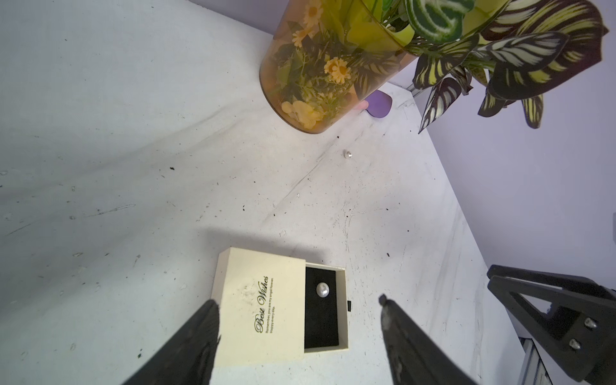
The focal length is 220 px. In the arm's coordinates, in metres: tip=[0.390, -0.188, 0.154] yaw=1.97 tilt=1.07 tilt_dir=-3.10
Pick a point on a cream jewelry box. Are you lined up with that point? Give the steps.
Cream jewelry box: at (279, 322)
Spot straight below the gripper: (233, 313)
Error right in the image ≈ 0.042 m
Error up in the image ≈ -0.007 m
Image right, in the arm's axes = (cos(yaw), sin(yaw)) = (cos(1.97), sin(1.97)) = (-0.389, 0.921)
Image up, in the arm's axes = (-sin(yaw), cos(yaw)) = (-0.921, -0.389)
Move = error right * image right + error up * image up = 0.042 * (-0.389, 0.921) + (-0.007) * (-0.921, -0.389) = (-0.010, 0.041) m
Target = tip + move = (0.390, -0.188) + (-0.010, 0.041) = (0.380, -0.147) m
Distance to move = sqrt((-0.010)^2 + 0.041^2) = 0.042 m
Lined up (within 0.02 m)? 0.042 >= 0.02, so no
